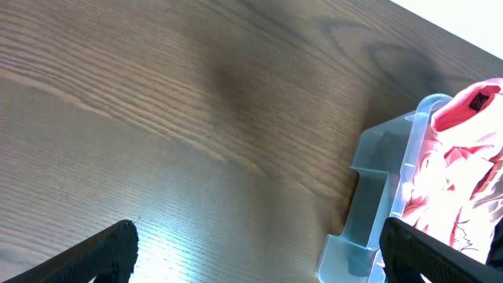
Quick check: fingertips to the container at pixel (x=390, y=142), along the approach axis, how far? A rough figure will do. Tell me briefly.
Still 22 cm.

In the direction the fingers point, how far is the pink garment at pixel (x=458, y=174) ahead of the jaws? A rough figure will do. Tell me briefly.
Close to 14 cm.

teleop check: sideways distance from claw to the container? A rough figure will do. Tell me briefly.
Best guess: 18 cm right.

Would you need to slide right to line up with the pink garment?
Yes

